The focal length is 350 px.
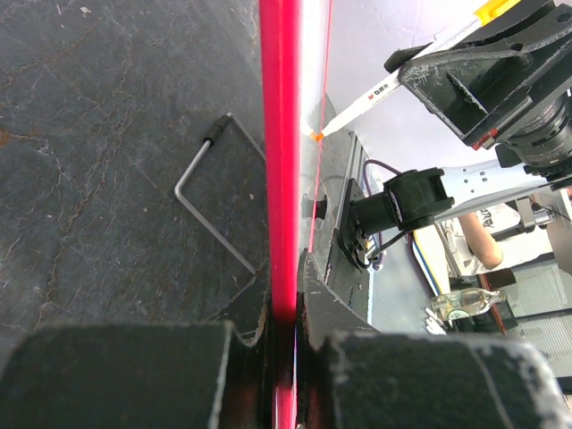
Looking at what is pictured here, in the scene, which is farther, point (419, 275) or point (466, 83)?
point (419, 275)

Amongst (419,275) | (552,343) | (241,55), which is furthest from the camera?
(552,343)

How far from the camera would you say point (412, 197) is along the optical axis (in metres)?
0.514

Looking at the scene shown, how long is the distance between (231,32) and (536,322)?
10.102 feet

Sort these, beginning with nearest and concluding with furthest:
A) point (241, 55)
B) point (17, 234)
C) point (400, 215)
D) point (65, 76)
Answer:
point (17, 234) → point (65, 76) → point (241, 55) → point (400, 215)

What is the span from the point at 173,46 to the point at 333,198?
32.9 cm

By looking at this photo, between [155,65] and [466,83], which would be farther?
[155,65]

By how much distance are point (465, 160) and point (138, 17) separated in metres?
0.768

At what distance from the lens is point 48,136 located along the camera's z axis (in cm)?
20.2

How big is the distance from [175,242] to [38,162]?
0.322 ft

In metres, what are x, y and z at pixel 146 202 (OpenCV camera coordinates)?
(-0.102, -0.009, 0.246)

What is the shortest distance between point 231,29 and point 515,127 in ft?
1.174

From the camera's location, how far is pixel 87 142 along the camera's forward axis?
0.725ft

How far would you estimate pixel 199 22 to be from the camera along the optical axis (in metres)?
0.388

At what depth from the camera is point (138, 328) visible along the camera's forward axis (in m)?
0.034

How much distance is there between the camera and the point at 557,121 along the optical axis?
10.95 inches

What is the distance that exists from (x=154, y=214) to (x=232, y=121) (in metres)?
0.168

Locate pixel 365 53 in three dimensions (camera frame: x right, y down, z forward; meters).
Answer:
(0.156, -0.340, 0.730)

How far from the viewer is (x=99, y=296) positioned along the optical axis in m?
0.197

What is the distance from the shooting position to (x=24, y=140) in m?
0.189

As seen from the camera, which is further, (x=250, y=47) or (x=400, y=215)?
(x=400, y=215)

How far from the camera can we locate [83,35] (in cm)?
24.6

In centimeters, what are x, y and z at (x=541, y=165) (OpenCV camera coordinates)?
(24.2, -4.8, 33.6)
